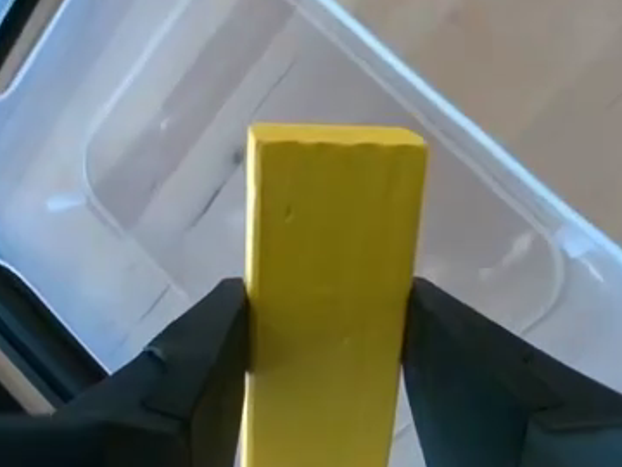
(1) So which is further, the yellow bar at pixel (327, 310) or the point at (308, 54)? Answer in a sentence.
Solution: It's the point at (308, 54).
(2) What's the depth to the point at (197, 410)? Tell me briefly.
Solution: Maybe 62 mm.
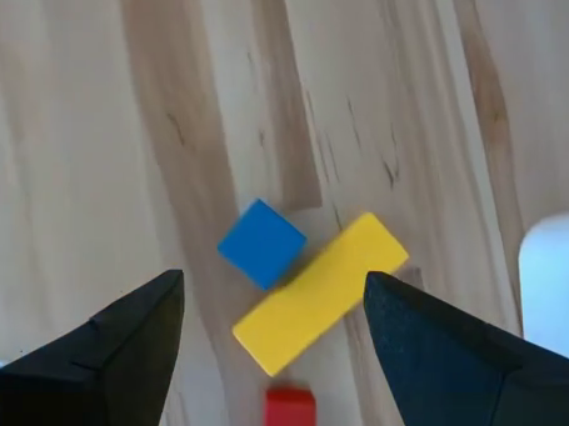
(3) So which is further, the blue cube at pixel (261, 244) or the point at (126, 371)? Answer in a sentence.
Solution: It's the blue cube at pixel (261, 244).
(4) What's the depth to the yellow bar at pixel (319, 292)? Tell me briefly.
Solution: Maybe 198 mm.
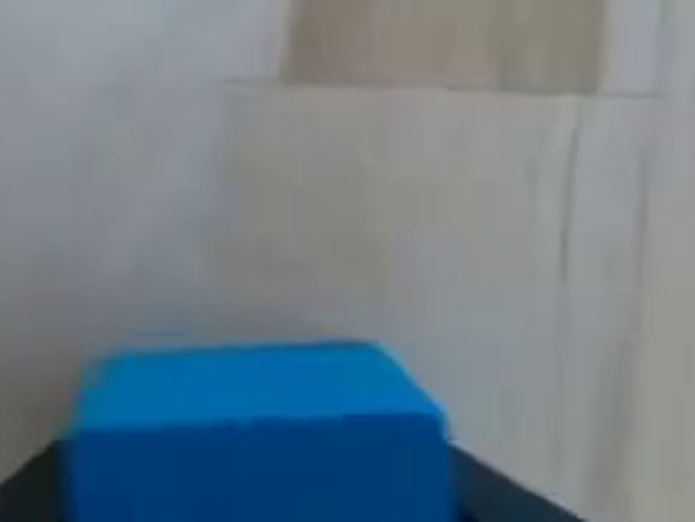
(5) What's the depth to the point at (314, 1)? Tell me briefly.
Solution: Maybe 105 mm.
